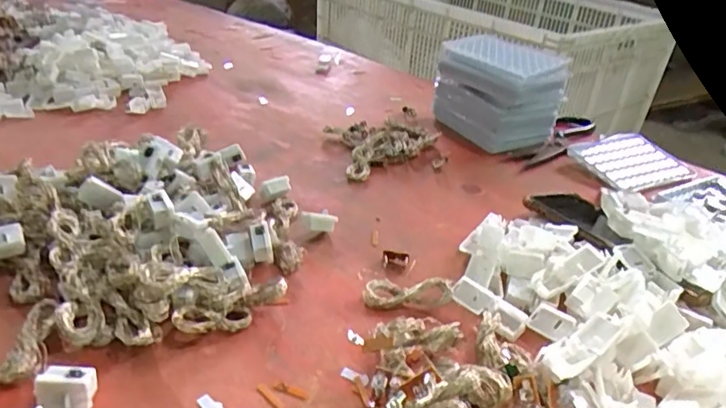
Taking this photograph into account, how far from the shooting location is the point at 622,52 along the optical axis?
1364mm

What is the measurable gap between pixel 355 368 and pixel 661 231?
0.856 ft

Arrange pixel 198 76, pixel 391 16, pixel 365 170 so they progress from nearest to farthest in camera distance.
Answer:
pixel 365 170
pixel 198 76
pixel 391 16

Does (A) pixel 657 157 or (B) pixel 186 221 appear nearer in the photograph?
(B) pixel 186 221

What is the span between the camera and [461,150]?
60.6 centimetres

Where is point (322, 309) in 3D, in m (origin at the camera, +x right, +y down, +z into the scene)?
(-0.029, 0.074, 0.372)

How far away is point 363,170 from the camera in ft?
1.792

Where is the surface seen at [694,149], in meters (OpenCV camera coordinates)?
(1.347, -0.221, 2.133)

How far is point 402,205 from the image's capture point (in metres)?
0.500

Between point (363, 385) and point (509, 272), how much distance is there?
0.151 meters

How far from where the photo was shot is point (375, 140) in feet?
1.961

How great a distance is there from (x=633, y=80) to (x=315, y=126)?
1238 mm

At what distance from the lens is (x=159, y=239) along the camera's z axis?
14.72 inches

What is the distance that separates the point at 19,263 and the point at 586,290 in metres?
0.396

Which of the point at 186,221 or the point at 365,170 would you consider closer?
the point at 186,221

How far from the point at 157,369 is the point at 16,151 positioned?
38.0 centimetres

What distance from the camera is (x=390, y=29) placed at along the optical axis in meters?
1.611

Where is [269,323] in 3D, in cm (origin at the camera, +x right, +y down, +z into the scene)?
(-6.3, 8.0, 35.3)

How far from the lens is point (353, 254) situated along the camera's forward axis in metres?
0.430

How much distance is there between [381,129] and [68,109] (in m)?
0.370

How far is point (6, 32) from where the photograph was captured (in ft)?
2.681

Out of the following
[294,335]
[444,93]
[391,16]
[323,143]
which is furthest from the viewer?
[391,16]

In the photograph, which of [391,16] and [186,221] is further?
[391,16]
